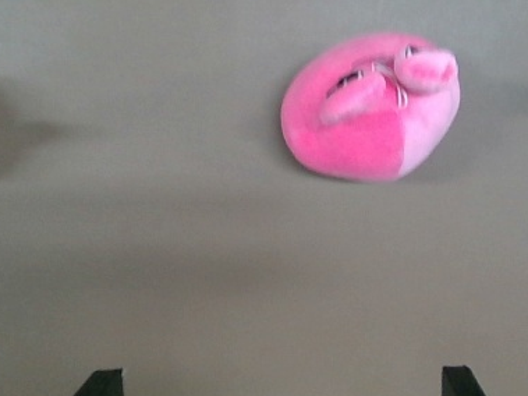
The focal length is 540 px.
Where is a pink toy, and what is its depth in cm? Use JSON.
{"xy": [369, 106], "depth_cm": 48.0}
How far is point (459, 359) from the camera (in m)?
0.69
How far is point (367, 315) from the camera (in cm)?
68.1
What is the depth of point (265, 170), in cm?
65.1
